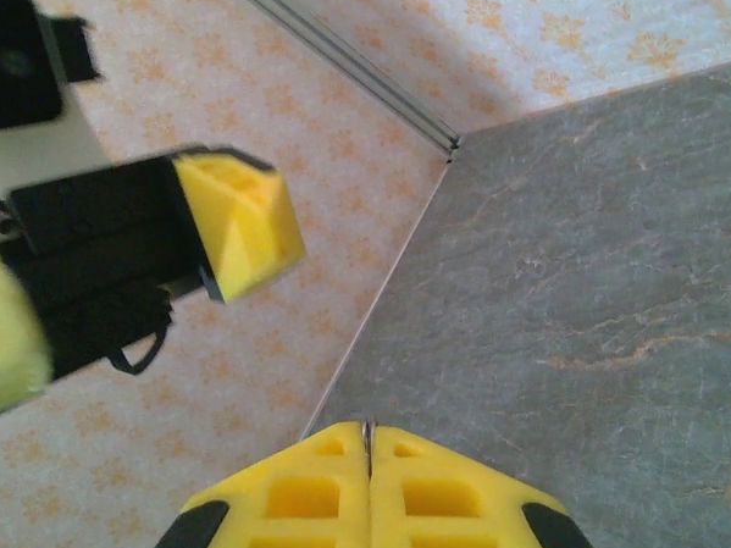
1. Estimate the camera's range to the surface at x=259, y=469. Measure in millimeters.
74
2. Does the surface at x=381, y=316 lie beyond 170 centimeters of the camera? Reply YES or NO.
NO
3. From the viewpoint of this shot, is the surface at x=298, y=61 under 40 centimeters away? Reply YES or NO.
NO
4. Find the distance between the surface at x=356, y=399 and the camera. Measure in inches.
26.9
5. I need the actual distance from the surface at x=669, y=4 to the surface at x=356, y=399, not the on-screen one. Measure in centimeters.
57.3
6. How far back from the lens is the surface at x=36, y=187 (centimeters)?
16.5
